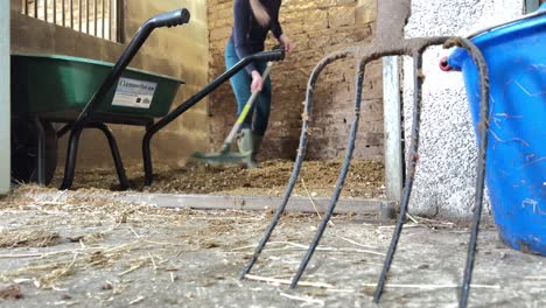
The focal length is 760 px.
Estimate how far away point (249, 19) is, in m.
5.403
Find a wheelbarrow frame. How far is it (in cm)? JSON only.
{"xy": [125, 118], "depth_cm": 380.4}
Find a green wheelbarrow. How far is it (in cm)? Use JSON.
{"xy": [93, 104], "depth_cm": 348.2}
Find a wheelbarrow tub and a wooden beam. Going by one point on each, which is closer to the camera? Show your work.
Wheelbarrow tub: at (81, 84), depth ≈ 348.0 cm
Wooden beam: at (392, 128), depth ≈ 280.0 cm
Comparison: 280.0 < 348.0
Closer: wooden beam
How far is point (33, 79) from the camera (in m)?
3.532
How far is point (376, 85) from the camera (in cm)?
537.7
